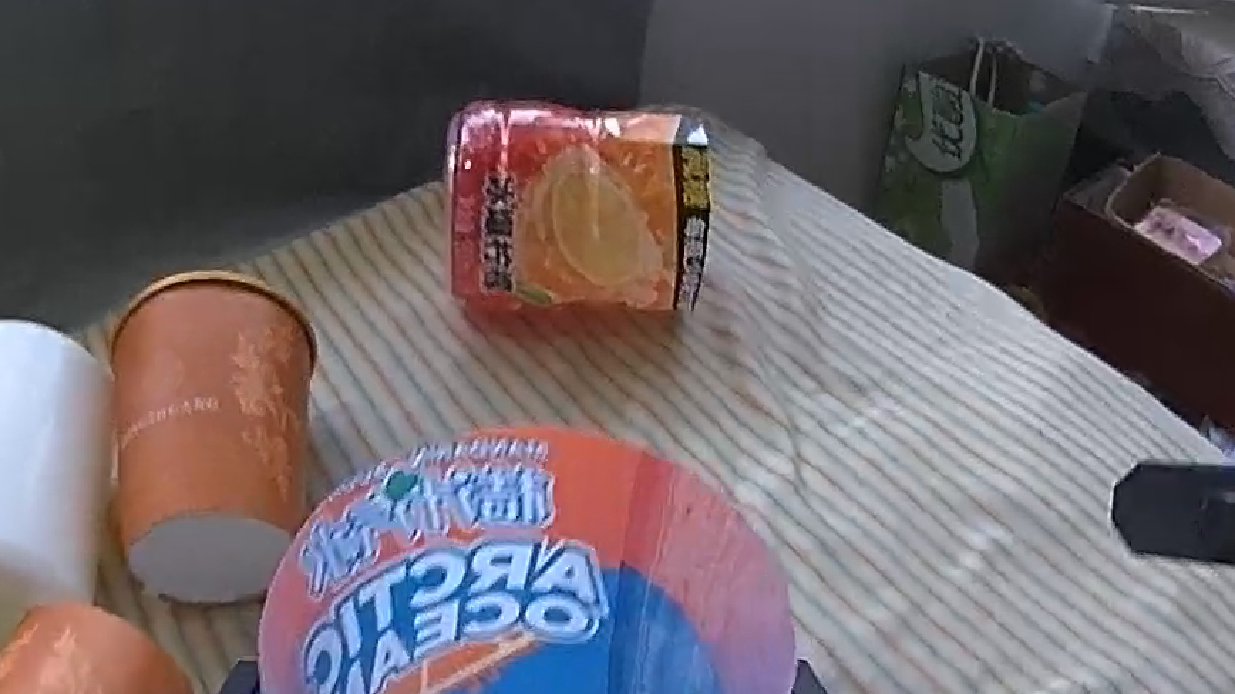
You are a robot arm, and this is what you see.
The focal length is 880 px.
If this picture were rotated 180 degrees, would the orange cup at (211, 437) end up to the right or left of the red cup at (574, 214)? right
If the left and right halves of the photo were swapped, would the part of the striped cloth at (897, 499) end up in the right half? no
